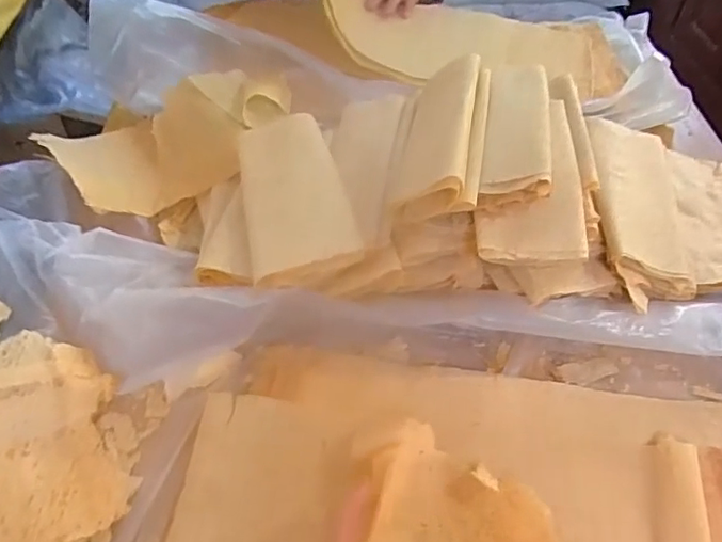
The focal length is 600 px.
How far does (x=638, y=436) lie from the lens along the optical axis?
0.609 m

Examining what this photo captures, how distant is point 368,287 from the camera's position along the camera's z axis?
0.638 m

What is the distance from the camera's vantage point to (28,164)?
81.2 cm

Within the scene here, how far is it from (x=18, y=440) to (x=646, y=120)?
0.959 meters

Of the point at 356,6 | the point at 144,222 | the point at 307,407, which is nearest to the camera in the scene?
the point at 307,407

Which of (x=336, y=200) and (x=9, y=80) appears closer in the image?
(x=336, y=200)

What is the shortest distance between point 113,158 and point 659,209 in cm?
73.0

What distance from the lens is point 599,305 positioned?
65.0 centimetres

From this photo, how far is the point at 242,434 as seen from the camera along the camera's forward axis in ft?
1.997

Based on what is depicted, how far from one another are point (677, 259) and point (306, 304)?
1.432 ft

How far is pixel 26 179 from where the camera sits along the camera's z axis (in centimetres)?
80.4

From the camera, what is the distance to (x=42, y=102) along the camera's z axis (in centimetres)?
133.2

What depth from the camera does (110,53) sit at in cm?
94.1

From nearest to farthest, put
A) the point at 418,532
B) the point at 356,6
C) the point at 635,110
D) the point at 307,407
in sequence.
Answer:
the point at 418,532
the point at 307,407
the point at 635,110
the point at 356,6

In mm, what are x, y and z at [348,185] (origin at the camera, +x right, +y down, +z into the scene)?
(-15, -103, 715)

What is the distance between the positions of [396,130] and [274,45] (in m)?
0.338

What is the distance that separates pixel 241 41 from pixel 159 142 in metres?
0.235

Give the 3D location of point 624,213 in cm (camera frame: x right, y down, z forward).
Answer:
(32.8, -7.1, 72.3)

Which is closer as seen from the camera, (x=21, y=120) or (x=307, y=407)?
(x=307, y=407)

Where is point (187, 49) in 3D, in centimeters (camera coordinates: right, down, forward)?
(-27.9, -35.6, 97.9)

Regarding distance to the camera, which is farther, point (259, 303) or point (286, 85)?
point (286, 85)

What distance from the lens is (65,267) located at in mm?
674

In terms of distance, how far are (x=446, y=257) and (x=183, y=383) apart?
12.42 inches
